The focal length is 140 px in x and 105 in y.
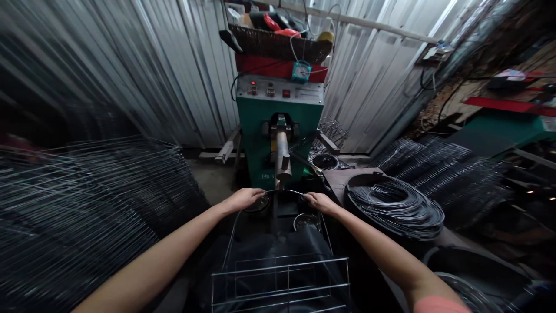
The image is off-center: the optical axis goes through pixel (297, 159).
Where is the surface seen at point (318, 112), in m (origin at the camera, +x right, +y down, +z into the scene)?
(0.094, -0.274, 0.604)

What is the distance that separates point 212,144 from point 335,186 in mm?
1291

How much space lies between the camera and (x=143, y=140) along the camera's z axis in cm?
52.6

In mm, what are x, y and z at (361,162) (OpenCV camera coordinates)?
(886, 57, 1887)

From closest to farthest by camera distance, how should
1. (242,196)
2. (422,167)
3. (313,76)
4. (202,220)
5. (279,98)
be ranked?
(202,220), (242,196), (279,98), (313,76), (422,167)

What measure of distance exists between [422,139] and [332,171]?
50.97 inches

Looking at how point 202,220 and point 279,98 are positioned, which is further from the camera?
point 279,98

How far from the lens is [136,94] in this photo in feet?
3.14

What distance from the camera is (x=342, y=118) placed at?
51.86 inches

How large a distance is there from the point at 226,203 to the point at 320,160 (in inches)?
43.52

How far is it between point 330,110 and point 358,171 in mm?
751

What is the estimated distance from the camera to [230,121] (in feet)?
3.95

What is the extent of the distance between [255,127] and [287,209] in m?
0.87

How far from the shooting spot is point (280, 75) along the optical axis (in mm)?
556

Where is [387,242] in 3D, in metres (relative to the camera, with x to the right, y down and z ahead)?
(0.184, 0.226, 0.280)

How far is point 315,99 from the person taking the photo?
1.874ft

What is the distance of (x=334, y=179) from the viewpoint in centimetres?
83.7

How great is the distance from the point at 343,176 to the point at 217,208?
0.75 meters

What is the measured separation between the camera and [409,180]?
1.34 meters

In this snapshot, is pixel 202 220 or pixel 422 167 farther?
pixel 422 167

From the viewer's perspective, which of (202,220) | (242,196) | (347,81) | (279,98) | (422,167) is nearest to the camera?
(202,220)

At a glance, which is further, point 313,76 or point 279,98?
point 313,76

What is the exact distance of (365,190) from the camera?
0.72 meters
